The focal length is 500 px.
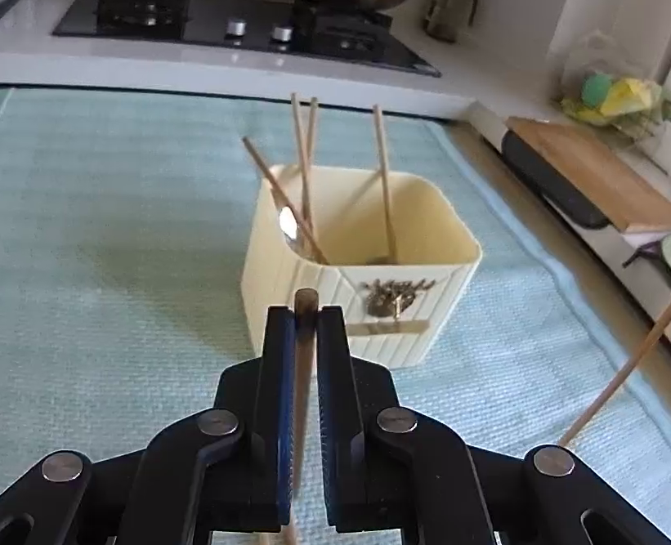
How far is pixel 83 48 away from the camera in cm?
65.7

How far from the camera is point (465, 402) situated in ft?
1.409

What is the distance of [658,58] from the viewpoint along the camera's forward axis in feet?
2.897

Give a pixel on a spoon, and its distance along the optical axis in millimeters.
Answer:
(288,222), 367 millimeters

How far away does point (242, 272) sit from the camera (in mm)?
484

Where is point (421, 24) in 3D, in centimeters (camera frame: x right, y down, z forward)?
(26.3, -71.7, 133.8)

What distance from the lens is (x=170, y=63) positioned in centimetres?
69.0

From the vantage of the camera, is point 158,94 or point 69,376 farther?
point 158,94

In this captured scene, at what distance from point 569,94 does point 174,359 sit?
1.012 m

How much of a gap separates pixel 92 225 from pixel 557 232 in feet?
2.078

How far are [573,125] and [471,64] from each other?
30.5 cm

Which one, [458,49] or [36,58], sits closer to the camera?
[36,58]

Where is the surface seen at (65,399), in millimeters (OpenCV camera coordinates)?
(-196, 101, 329)

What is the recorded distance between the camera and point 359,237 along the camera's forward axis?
1.565 feet

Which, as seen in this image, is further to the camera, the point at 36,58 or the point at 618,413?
the point at 36,58

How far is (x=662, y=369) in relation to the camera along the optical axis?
1.738 feet

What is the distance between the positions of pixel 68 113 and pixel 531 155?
0.718m

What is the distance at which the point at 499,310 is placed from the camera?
0.545 metres
